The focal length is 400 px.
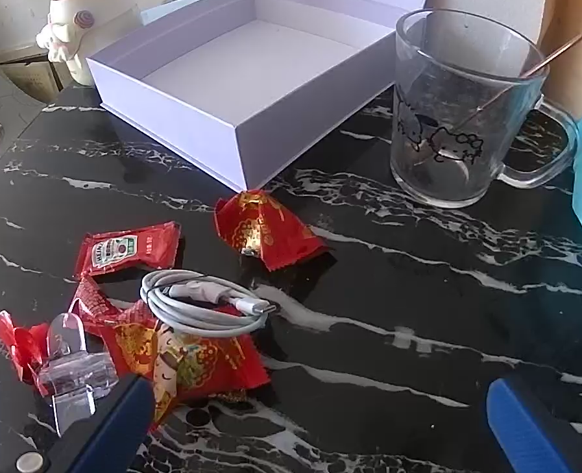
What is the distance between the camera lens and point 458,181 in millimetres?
225

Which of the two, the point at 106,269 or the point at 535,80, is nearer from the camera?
the point at 535,80

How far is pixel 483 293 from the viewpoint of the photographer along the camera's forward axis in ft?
0.701

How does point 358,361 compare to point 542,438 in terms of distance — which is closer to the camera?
point 542,438

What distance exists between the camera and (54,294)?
9.28 inches

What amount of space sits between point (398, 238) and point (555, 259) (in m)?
0.109

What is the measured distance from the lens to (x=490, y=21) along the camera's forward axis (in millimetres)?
201

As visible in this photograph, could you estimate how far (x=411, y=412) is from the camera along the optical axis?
0.178 metres

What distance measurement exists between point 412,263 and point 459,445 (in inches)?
4.29

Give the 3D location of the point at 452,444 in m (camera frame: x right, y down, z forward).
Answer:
(0.078, 0.102, 0.165)

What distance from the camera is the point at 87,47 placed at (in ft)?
1.107

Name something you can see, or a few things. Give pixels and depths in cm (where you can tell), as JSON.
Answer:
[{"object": "clear plastic clip", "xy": [74, 368]}, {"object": "ketchup packet", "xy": [126, 248], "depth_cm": 24.3}, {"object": "glass mug", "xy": [459, 115]}, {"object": "coiled white cable", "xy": [200, 307]}, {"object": "red plastic propeller", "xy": [19, 339], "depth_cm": 18.0}, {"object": "open white box", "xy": [220, 70], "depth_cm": 37.4}]

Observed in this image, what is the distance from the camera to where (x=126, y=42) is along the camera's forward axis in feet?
1.126

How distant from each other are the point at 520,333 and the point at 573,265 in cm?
7.3

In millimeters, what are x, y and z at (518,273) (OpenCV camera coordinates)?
(141, 22, 219)

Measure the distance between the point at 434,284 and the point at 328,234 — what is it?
0.234 feet

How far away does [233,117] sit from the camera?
0.322m

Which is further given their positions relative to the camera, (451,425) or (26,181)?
(26,181)
